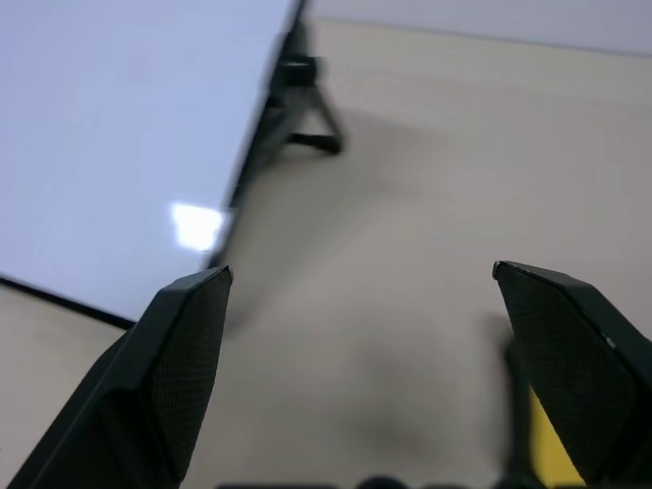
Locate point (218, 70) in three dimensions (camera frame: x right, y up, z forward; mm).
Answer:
(-47, 80, 184)

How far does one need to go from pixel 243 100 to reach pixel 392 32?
0.24m

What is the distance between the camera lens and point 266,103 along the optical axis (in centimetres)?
17.8

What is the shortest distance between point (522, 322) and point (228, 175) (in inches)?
5.08

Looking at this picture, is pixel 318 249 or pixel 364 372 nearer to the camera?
pixel 364 372

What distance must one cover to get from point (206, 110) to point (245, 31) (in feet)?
0.14

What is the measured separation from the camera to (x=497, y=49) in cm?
34.5

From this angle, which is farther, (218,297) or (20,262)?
(20,262)

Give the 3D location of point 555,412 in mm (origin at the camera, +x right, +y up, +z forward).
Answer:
(46, -33, 78)

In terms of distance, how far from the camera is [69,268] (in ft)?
0.58

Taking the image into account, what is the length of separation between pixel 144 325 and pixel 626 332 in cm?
8.1

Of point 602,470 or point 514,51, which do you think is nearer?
point 602,470

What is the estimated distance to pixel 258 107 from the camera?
177 mm

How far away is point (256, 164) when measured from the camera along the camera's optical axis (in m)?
0.18

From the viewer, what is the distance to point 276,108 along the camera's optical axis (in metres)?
0.19

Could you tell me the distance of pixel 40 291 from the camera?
17.8 cm

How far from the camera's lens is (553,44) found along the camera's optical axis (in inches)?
13.57
